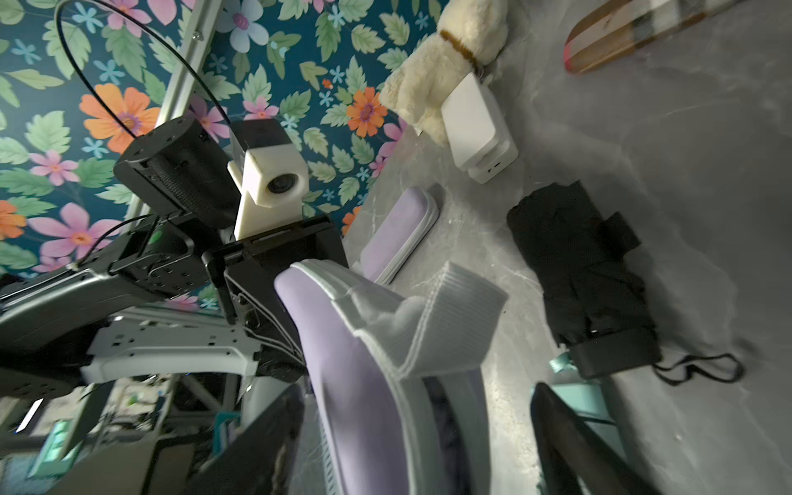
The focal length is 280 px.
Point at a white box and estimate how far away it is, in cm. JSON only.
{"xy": [476, 124], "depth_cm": 36.6}
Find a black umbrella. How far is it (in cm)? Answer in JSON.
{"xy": [578, 266], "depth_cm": 22.8}
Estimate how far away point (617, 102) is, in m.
0.288
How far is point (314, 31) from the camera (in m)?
0.534
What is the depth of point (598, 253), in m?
0.225
